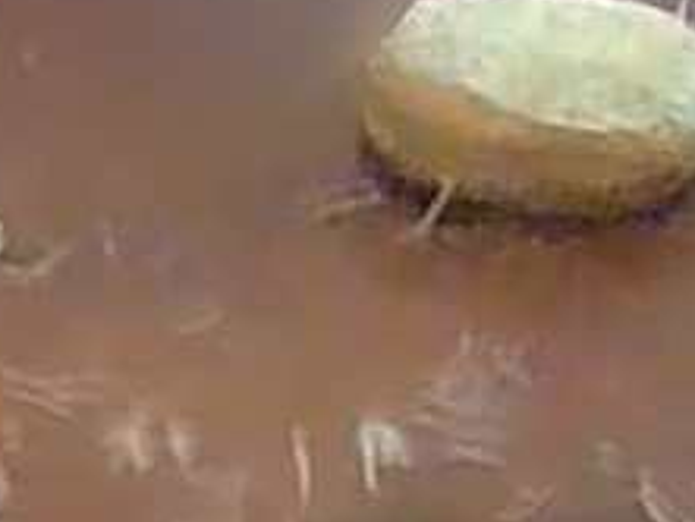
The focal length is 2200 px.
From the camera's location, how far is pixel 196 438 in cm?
45.4

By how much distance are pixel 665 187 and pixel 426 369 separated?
0.324ft

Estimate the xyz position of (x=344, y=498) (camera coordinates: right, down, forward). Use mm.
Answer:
(-1, 47, 438)

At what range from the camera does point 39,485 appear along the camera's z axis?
43.8 centimetres

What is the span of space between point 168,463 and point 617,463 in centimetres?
9.2

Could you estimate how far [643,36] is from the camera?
57.1 centimetres

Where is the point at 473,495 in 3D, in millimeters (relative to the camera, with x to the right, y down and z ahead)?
(25, 47, 439)

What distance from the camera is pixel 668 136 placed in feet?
1.789

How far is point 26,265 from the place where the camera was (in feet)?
1.700

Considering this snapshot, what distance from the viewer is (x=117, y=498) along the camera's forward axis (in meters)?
0.435

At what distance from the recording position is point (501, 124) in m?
0.539

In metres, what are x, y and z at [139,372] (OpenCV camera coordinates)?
(-0.044, 0.024, 0.476)

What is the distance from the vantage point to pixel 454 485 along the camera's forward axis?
1.454ft

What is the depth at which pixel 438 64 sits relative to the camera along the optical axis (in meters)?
0.553
